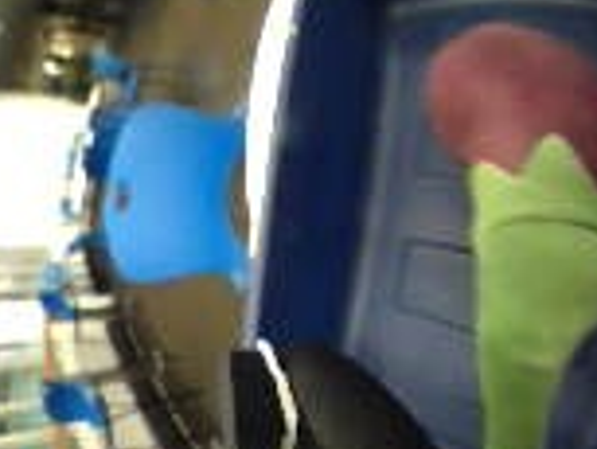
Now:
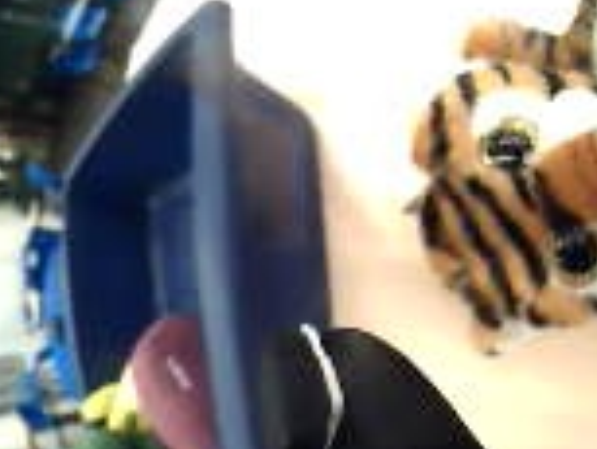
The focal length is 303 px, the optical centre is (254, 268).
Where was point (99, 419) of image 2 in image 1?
moved
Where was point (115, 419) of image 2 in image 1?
moved
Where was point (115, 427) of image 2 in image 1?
moved
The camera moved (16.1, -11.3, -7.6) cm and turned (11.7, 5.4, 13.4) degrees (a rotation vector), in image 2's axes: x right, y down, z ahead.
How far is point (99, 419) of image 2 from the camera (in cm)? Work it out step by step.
Same point in image 1: it moved, so can't triangulate
Depth ≈ 24.3 cm
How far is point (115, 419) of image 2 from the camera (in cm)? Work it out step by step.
Same point in image 1: it moved, so can't triangulate
Depth ≈ 23.5 cm
